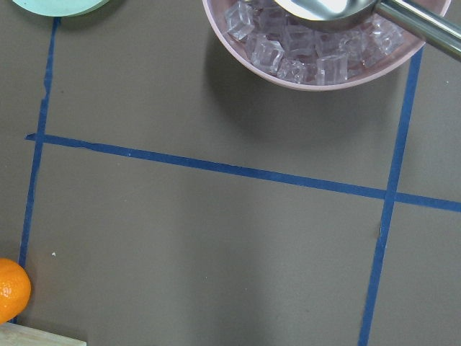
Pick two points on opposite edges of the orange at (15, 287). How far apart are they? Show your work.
Actual span ≈ 5.9 cm
Opposite edges: (15, 262), (15, 316)
Apparent span = 316 − 262 = 54 px
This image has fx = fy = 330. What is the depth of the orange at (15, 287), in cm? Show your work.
Distance = focal length × actual span ÷ apparent span = 330 × 5.9 ÷ 54 = 36.1 cm
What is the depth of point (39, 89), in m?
0.394
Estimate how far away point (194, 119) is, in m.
0.373
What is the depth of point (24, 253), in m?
0.402
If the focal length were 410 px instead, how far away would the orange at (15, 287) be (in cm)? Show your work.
Distance = focal length × actual span ÷ apparent span = 410 × 5.9 ÷ 54 = 44.8 cm
